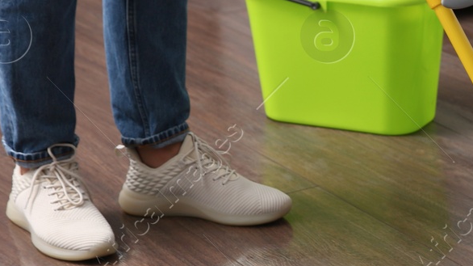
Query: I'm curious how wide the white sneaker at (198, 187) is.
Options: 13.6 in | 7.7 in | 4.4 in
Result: 4.4 in
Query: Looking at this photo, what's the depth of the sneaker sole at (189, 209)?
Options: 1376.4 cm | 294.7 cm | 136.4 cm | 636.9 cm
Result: 294.7 cm
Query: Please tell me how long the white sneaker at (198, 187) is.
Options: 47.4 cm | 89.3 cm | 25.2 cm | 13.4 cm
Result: 25.2 cm
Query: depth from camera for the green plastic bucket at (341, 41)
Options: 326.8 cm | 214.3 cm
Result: 326.8 cm
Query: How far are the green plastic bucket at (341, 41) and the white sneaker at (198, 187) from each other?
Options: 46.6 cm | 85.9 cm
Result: 46.6 cm
